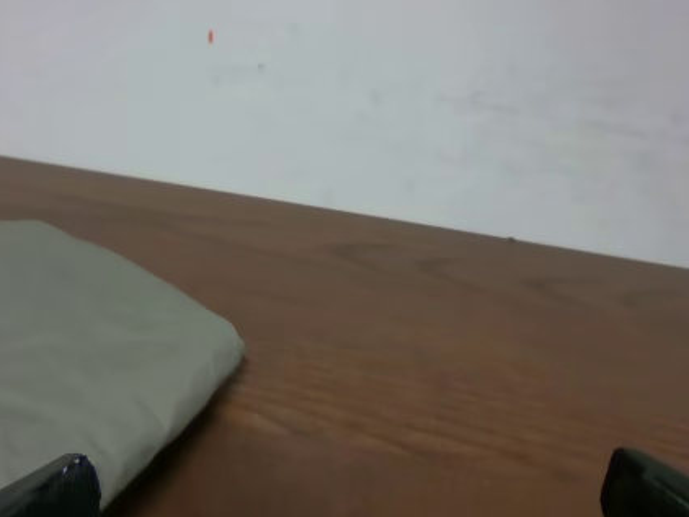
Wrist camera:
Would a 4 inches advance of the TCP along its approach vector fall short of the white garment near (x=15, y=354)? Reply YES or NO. YES.
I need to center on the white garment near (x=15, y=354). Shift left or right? Left.
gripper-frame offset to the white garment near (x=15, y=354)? 6.0 inches left, then 2.5 inches down, then 5.4 inches forward.
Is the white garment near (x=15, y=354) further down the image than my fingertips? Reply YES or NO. NO.
